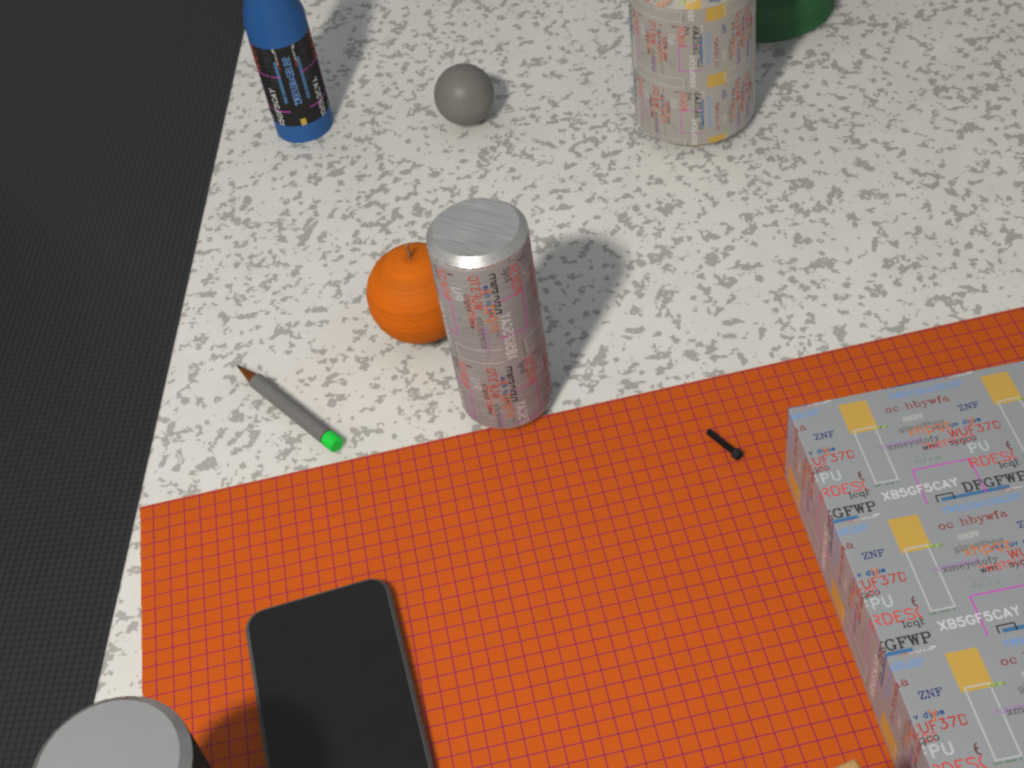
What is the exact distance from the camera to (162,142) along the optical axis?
2.330 meters

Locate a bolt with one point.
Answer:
[725, 445]

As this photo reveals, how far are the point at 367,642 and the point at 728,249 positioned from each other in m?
0.346

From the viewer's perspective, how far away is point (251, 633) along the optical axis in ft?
2.340

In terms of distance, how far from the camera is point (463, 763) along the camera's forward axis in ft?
2.164

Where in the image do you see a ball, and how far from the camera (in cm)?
[464,94], 95.8 cm

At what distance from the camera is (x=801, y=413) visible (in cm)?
70.2

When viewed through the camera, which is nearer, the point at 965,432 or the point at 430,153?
the point at 965,432

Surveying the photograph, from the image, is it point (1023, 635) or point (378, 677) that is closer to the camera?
point (1023, 635)

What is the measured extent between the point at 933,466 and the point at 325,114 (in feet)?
1.716

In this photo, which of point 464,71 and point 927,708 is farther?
point 464,71

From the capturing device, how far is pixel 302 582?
74.1cm

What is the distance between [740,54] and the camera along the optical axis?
89.6 cm

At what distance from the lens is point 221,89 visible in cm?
241.2

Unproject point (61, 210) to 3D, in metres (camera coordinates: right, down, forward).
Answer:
(-0.725, -0.279, 2.241)

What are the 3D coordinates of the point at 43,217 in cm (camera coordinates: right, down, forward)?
(-75.2, -26.7, 223.4)

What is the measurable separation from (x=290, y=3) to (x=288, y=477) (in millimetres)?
338

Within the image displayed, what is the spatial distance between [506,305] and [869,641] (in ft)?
0.802

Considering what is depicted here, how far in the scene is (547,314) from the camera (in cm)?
85.5
